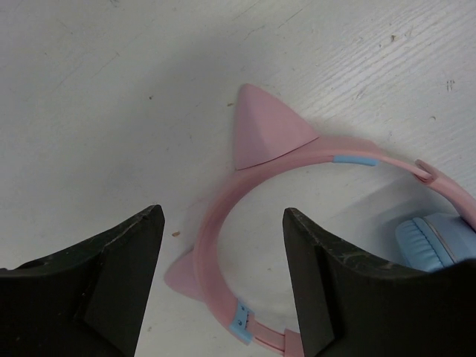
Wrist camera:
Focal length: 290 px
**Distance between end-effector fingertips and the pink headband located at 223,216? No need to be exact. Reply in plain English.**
Distance from the fingertips to the pink headband located at 223,216: 5 cm.

